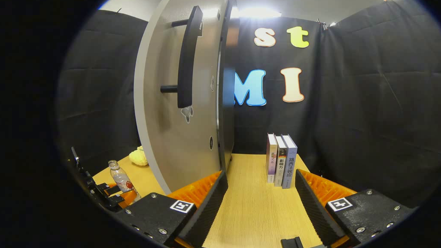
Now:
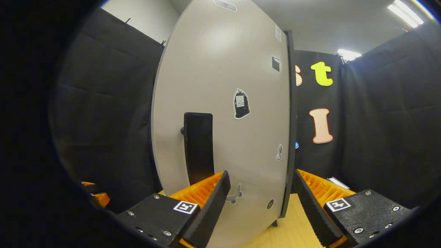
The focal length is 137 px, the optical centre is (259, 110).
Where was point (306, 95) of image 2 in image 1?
[278, 54]
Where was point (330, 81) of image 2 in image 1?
[306, 43]
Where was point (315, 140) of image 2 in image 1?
[285, 98]
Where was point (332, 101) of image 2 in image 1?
[306, 62]
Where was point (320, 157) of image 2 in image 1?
[290, 116]
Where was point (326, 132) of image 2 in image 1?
[297, 91]
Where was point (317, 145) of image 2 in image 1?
[287, 104]
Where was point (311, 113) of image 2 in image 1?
[282, 71]
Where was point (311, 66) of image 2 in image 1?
[287, 30]
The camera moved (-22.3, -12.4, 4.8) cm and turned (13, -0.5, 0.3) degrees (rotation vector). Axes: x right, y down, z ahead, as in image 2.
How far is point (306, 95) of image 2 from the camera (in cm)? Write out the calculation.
In image 1: (278, 54)
Lens distortion: too large to triangulate
Depth by eye ≈ 107.2 cm
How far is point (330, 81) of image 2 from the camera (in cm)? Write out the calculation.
In image 1: (306, 43)
Lens distortion: too large to triangulate
Depth by eye ≈ 111.1 cm
